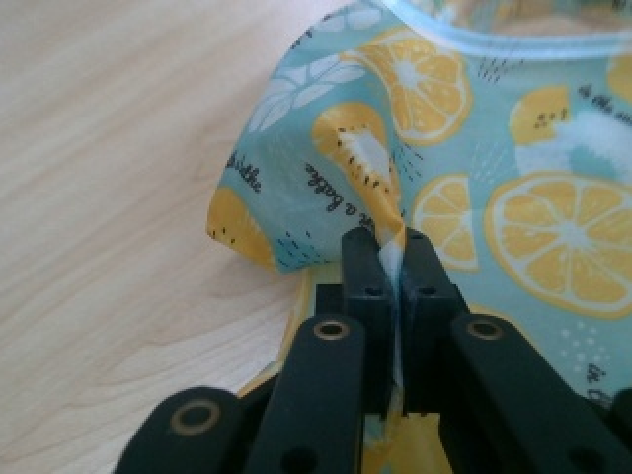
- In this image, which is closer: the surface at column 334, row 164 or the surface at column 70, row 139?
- Going with the surface at column 334, row 164.
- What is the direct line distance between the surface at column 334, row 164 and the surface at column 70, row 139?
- About 16.6 centimeters, straight-line.
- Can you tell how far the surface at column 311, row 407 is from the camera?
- Maybe 5.4 centimeters.
